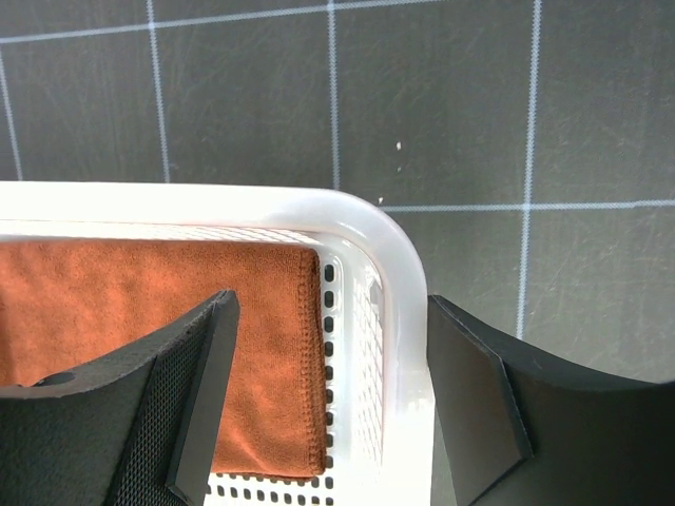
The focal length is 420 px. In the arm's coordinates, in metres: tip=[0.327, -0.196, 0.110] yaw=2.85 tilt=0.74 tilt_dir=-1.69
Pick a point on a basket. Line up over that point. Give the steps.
Basket: pixel (160, 210)
Going straight down, the gripper lands at: (355, 262)
Error right in the image ≈ -0.062 m
Error up in the image ≈ 0.034 m
Image right, in the arm's axes = (cos(yaw), sin(yaw)) = (cos(2.85), sin(2.85)) = (-0.958, 0.287)
Image up, in the arm's axes = (-sin(yaw), cos(yaw)) = (-0.287, -0.958)
Move = error right * image right + error up * image up = -0.062 * (-0.958, 0.287) + 0.034 * (-0.287, -0.958) = (0.050, -0.050) m
Target = tip + move = (0.327, -0.196) + (0.050, -0.050) = (0.377, -0.246) m
Distance to move = sqrt(0.050^2 + (-0.050)^2) = 0.071 m
Lined up already (within 0.02 m)? 0.071 >= 0.02, so no
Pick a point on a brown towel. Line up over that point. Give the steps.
Brown towel: pixel (272, 410)
Going straight down, the gripper lands at: (355, 262)
Error right in the image ≈ -0.047 m
Error up in the image ≈ -0.088 m
Image right, in the arm's axes = (cos(yaw), sin(yaw)) = (cos(2.85), sin(2.85)) = (-0.958, 0.287)
Image up, in the arm's axes = (-sin(yaw), cos(yaw)) = (-0.287, -0.958)
Move = error right * image right + error up * image up = -0.047 * (-0.958, 0.287) + (-0.088) * (-0.287, -0.958) = (0.070, 0.071) m
Target = tip + move = (0.327, -0.196) + (0.070, 0.071) = (0.397, -0.125) m
Distance to move = sqrt(0.070^2 + 0.071^2) = 0.100 m
Lined up already (within 0.02 m)? 0.100 >= 0.02, so no
